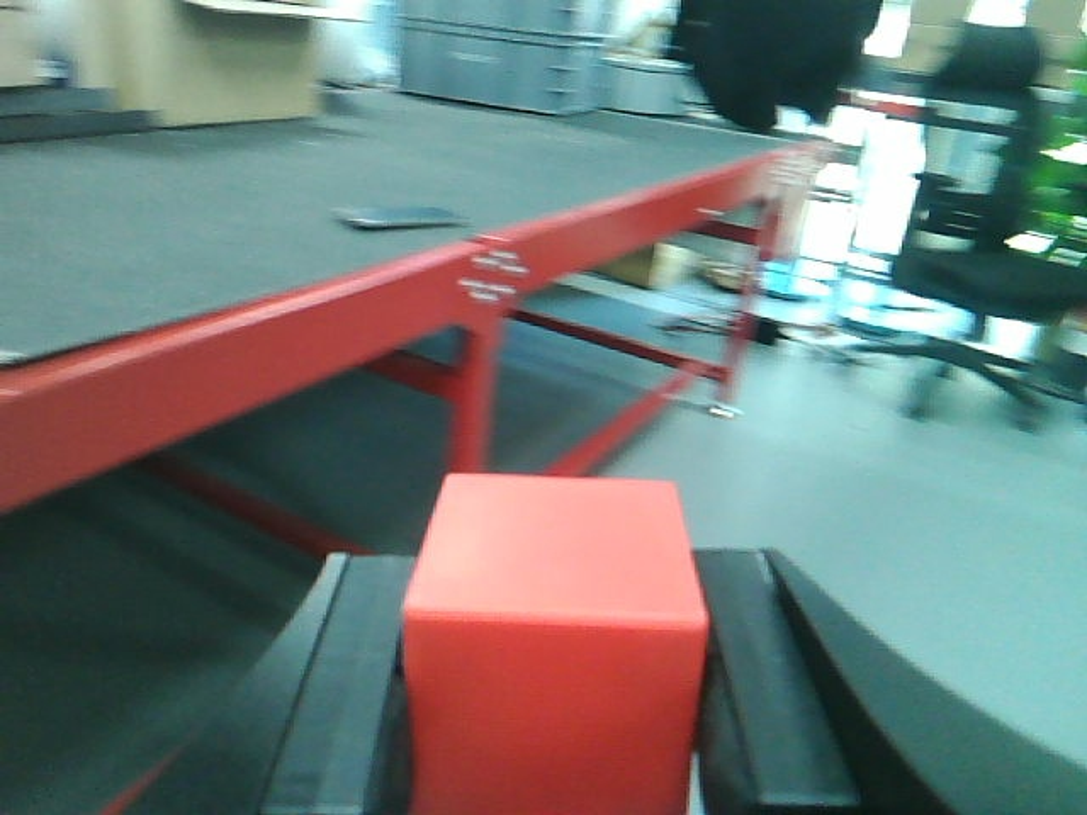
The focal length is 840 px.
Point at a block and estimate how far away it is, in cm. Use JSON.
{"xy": [556, 630], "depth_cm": 9.1}
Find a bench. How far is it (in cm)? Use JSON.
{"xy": [206, 364], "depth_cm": 78.3}
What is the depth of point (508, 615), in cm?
9.1
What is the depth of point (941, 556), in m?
1.935
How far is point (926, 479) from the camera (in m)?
2.255
